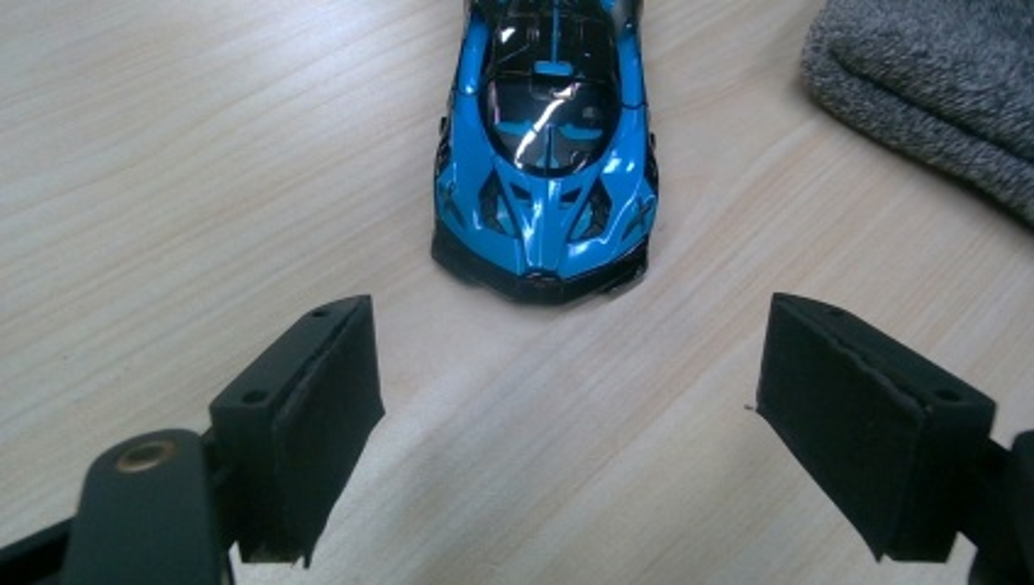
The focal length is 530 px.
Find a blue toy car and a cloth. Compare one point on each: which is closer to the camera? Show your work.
Blue toy car: at (545, 164), depth ≈ 15.7 cm
Cloth: at (918, 67), depth ≈ 18.5 cm
Depths: 15.7 < 18.5
Closer to the camera: blue toy car
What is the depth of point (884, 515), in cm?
6.9
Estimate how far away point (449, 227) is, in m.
0.152
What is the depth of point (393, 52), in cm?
20.9
